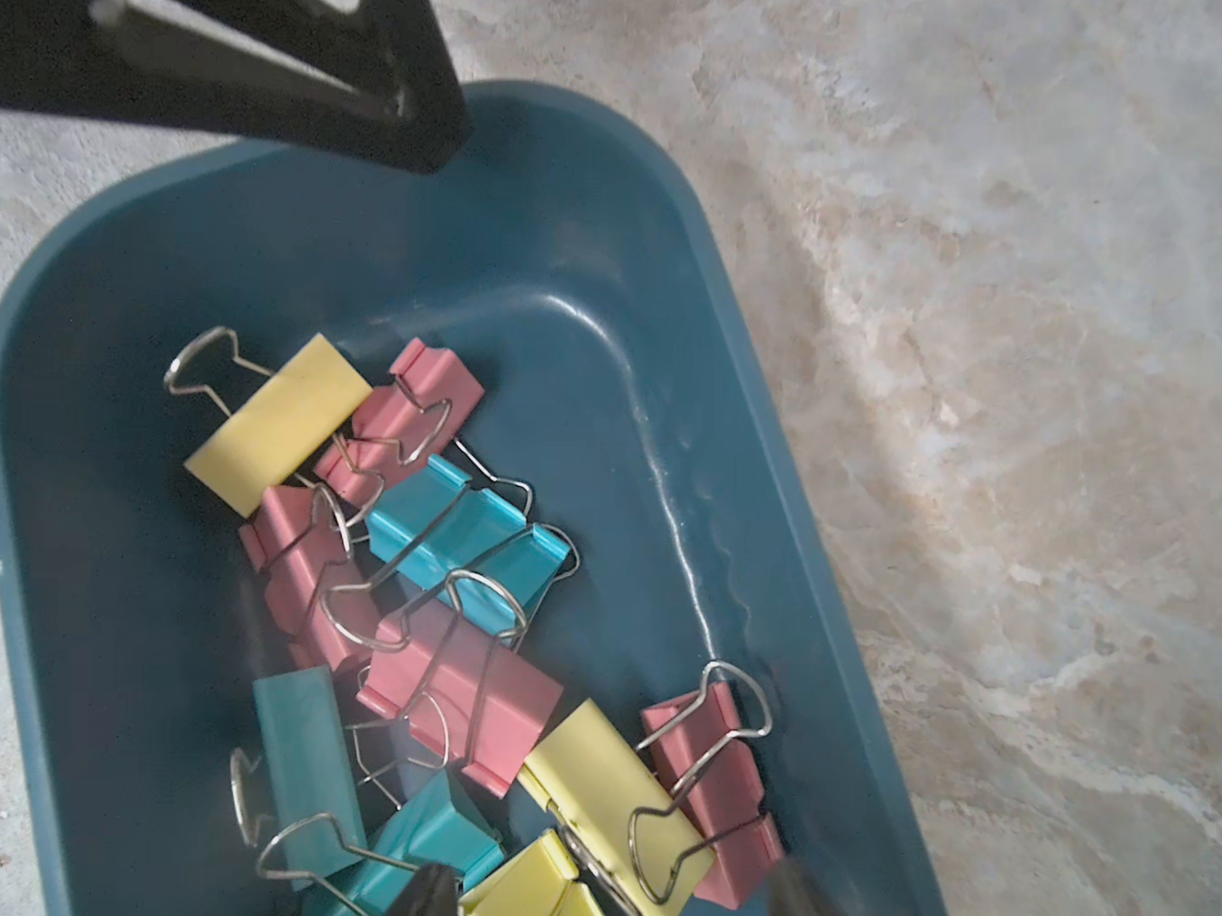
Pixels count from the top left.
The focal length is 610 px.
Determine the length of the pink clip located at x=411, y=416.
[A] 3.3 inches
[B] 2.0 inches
B
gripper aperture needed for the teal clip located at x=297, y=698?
0.8 inches.
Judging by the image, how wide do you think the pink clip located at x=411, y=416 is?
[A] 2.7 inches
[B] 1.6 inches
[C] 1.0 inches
C
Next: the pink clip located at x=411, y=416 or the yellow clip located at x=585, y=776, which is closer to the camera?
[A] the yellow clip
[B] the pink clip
A
